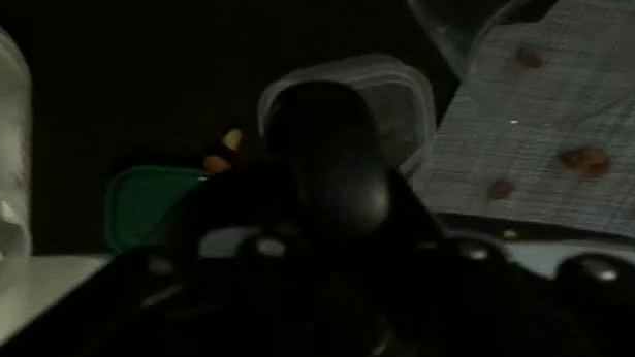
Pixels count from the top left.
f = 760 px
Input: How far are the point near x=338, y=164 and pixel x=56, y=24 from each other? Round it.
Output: 28 cm
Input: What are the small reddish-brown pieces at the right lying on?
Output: They are lying on a grey woven-looking cloth or mat.
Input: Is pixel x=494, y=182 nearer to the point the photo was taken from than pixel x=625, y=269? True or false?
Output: false
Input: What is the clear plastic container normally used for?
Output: It is normally used for holding or storing small items such as food.
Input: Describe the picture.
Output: A dark, blurry view shows a black gripper over a clear plastic container, with a green object, a grey woven-looking mat and small brownish pieces around it.
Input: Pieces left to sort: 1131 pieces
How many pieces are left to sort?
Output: There are 1131 pieces left to sort.
